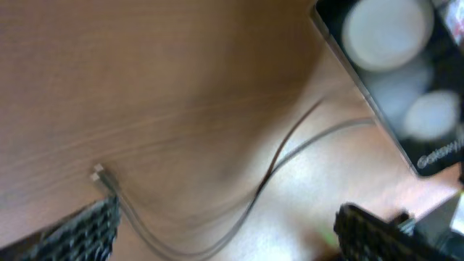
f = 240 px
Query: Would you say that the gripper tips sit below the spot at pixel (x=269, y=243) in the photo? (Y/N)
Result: N.
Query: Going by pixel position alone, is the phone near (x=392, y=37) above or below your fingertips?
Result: Above.
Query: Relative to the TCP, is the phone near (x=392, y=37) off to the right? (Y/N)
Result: Y.
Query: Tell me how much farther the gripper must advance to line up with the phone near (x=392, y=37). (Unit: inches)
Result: 4.1 inches.
